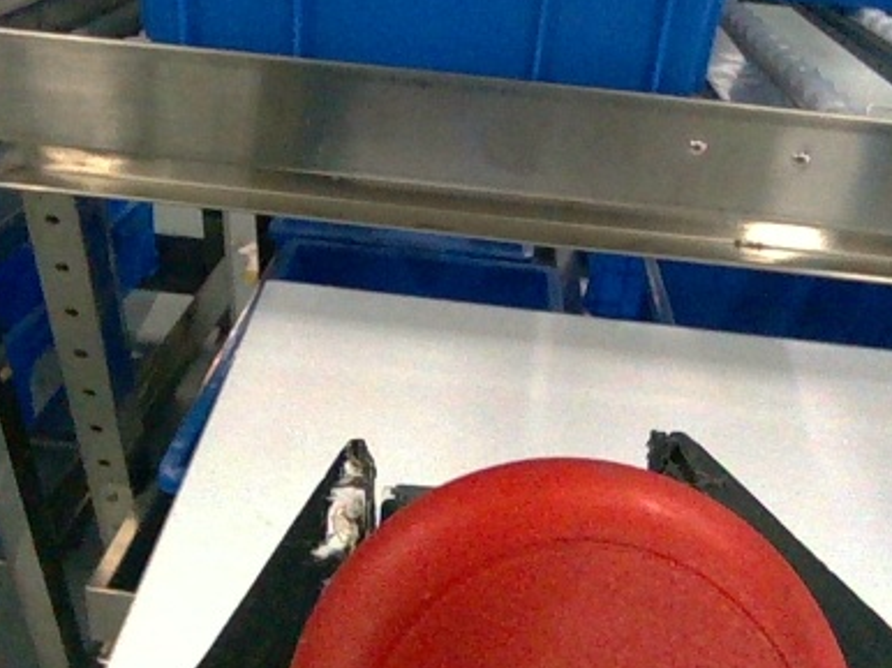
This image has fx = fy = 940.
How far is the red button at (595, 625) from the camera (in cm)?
6.6
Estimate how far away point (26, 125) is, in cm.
53.7
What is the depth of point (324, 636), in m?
0.07
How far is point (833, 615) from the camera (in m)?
0.07
